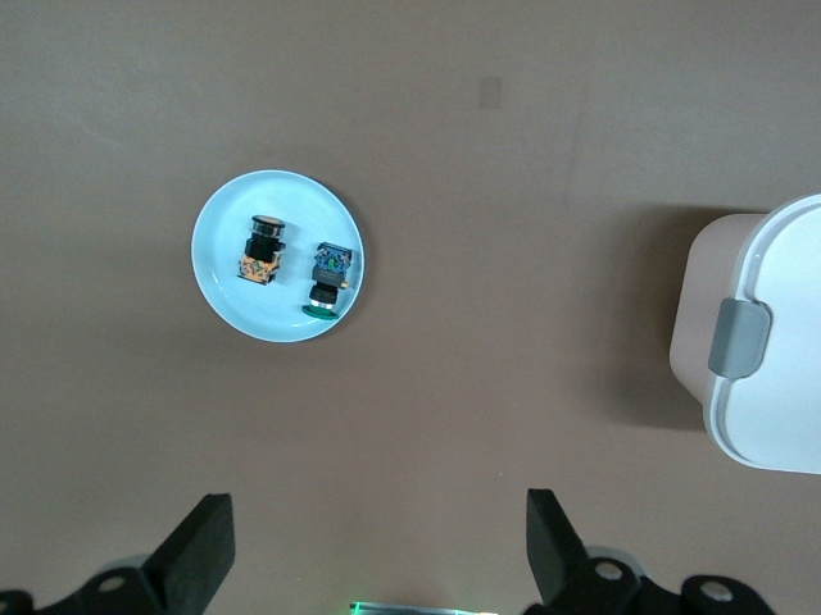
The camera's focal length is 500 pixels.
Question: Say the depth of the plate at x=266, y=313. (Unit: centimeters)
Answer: 55.8 cm.

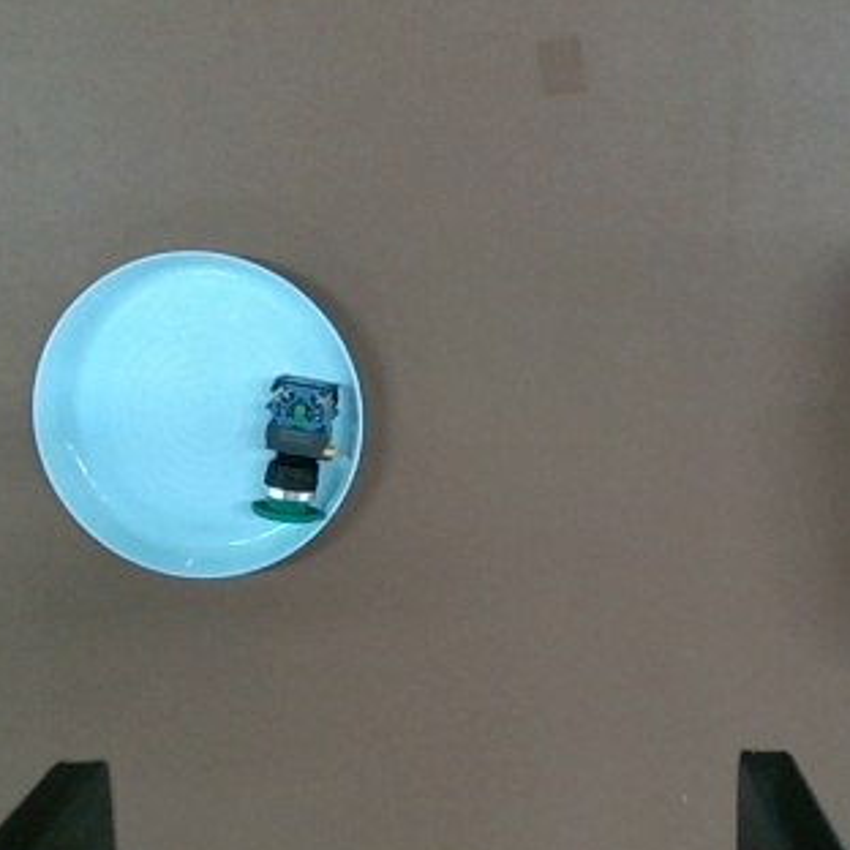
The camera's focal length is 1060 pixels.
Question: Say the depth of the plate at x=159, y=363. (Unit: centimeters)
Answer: 59.6 cm.

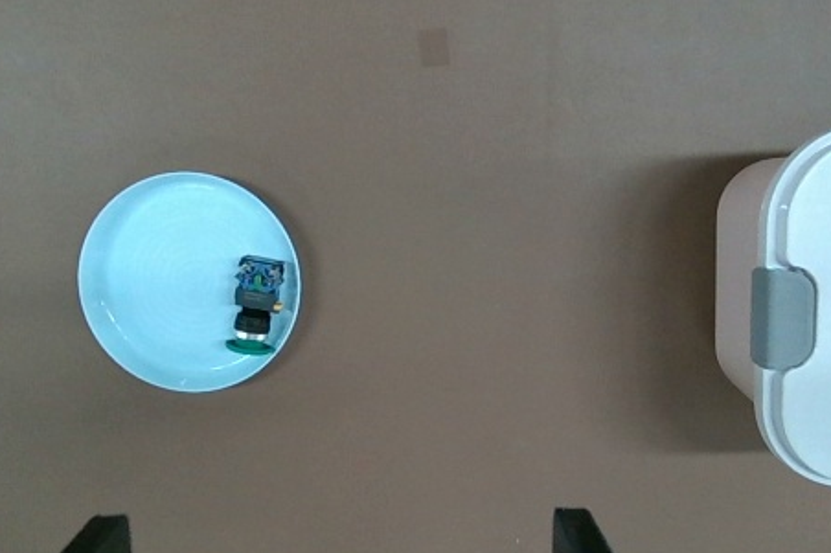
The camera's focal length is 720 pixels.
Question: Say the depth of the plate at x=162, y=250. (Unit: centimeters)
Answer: 59.7 cm.

